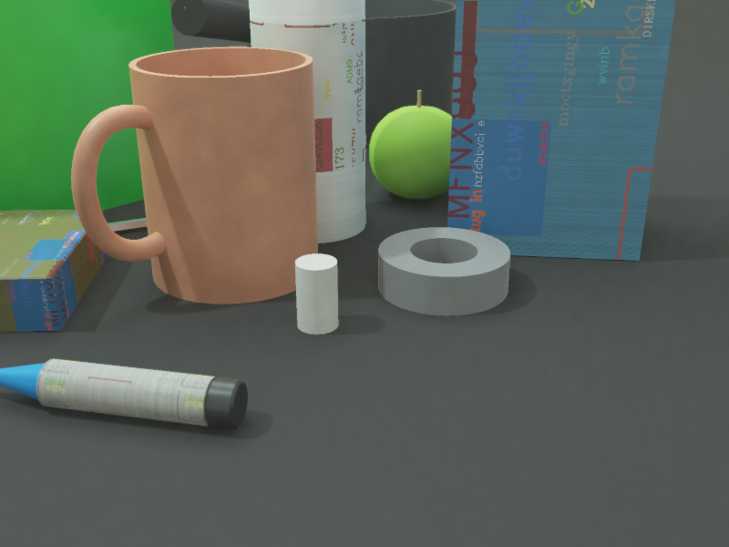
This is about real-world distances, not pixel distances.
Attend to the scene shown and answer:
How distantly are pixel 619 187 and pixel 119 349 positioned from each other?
0.818ft

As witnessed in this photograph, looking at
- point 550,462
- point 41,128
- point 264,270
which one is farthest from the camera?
point 41,128

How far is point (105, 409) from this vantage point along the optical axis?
0.964 ft

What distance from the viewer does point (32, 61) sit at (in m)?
0.449

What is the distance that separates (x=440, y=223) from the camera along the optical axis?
0.482 metres

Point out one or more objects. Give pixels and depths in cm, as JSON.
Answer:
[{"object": "cap", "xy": [316, 294], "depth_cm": 34.9}, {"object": "mug", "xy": [214, 171], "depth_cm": 35.9}]

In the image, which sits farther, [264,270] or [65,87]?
[65,87]

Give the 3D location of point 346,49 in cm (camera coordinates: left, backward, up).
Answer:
(0.9, -42.0, 11.3)

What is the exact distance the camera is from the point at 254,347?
34.6cm

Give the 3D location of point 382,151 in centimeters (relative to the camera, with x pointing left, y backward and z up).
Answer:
(-1.1, -49.8, 7.3)

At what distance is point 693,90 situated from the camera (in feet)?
2.721

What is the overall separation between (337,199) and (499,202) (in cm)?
8.7

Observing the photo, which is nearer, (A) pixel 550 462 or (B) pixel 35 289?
(A) pixel 550 462

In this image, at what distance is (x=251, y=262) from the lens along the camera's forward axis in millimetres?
378

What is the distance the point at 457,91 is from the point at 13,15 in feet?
0.771

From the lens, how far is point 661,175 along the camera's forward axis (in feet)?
1.861

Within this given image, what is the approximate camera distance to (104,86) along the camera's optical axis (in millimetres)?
483

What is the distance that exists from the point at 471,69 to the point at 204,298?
167mm
